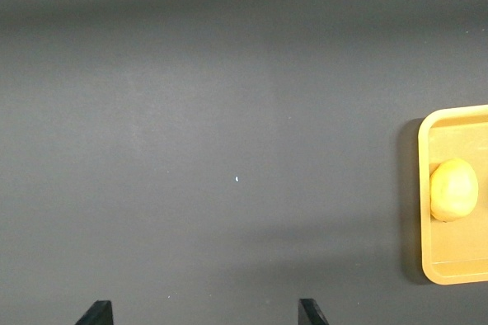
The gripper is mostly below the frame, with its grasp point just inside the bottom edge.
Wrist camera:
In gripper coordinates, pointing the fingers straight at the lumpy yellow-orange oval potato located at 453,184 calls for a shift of 33.1 cm right and 5.9 cm up.
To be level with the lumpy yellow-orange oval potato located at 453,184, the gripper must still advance 29.1 cm.
